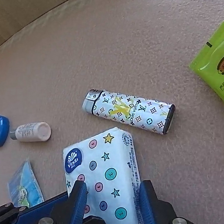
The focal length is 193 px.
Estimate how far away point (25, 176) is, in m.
0.204
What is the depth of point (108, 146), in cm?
12.5
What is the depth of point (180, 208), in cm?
11.6
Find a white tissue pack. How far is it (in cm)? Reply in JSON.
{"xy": [108, 169], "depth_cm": 12.1}
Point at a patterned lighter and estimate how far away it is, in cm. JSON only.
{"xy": [130, 112], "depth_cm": 14.3}
